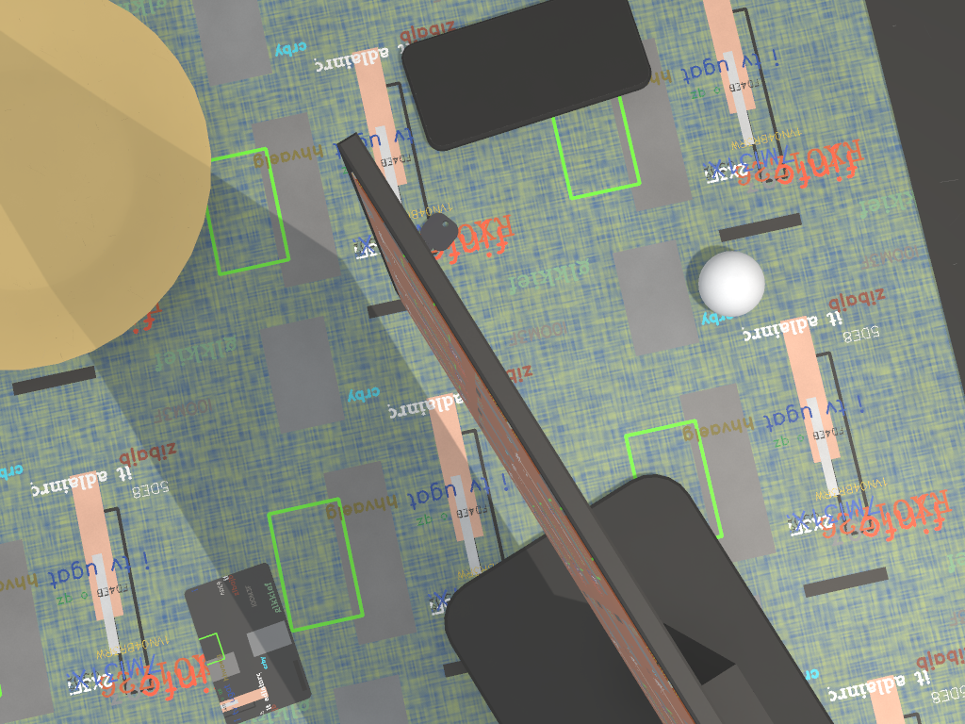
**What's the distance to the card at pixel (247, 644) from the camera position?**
It's roughly 93 centimetres from the lens.

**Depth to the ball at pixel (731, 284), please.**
It's 91 centimetres away.

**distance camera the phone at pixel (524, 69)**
96 centimetres, roughly.

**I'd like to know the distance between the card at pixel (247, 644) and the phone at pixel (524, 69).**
Approximately 39 centimetres.

